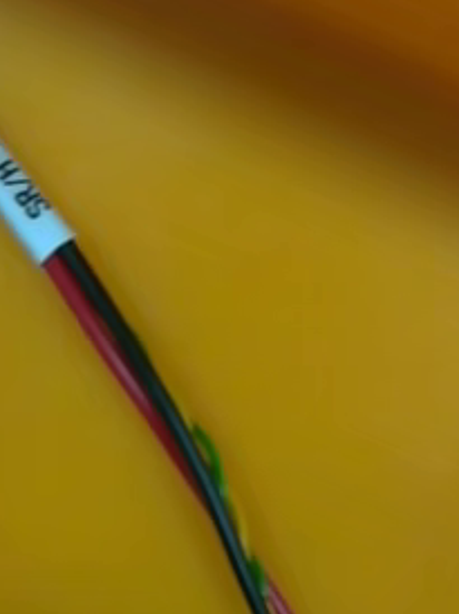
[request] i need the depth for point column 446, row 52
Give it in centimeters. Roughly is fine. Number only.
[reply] 9
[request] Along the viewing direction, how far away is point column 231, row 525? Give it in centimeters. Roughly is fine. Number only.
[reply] 9
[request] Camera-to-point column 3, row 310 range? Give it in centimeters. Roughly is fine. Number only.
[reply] 9
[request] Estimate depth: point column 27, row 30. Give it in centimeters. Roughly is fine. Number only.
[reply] 9
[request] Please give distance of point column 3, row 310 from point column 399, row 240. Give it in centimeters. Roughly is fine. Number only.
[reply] 4
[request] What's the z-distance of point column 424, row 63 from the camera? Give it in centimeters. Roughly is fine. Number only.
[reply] 9
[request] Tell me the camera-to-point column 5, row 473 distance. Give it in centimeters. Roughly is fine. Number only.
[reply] 9
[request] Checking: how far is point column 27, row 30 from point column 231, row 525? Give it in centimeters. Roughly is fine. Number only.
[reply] 5
